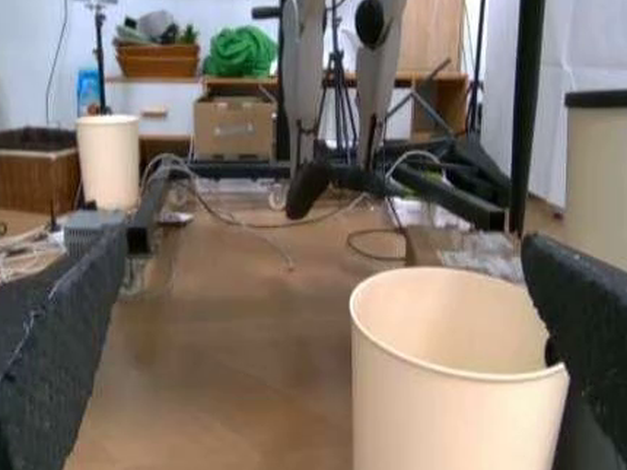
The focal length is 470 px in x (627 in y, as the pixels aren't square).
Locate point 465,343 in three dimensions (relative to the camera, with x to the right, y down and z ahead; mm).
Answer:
(188, 101, 605)

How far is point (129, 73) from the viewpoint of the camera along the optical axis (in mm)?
2156

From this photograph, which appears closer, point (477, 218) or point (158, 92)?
point (477, 218)

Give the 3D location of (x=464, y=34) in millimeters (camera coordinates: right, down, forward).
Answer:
(748, -752, 2425)

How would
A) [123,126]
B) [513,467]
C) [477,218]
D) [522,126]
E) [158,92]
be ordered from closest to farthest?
[513,467]
[522,126]
[477,218]
[123,126]
[158,92]

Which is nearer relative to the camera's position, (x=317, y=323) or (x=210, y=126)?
(x=317, y=323)

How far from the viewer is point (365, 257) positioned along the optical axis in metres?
1.502

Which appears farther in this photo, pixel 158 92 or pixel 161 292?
pixel 158 92

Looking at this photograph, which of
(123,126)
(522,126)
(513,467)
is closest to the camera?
(513,467)

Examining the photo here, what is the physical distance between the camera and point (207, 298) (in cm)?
120.1

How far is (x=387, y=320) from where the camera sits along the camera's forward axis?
1.964ft

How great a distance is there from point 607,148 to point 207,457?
59.3 centimetres

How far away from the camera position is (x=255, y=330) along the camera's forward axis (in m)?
1.070

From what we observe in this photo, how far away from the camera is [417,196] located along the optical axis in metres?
1.780

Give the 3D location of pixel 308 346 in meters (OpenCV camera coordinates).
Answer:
(-0.013, 0.179, 1.021)

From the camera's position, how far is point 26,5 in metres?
2.286

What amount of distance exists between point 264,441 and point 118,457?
0.226 meters

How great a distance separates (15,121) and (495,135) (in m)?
2.393

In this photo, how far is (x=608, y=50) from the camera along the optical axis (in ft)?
5.133

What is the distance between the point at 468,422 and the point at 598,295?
1.154ft

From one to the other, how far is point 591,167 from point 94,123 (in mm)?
1679

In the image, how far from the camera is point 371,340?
0.461 metres

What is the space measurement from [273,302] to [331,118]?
1393mm
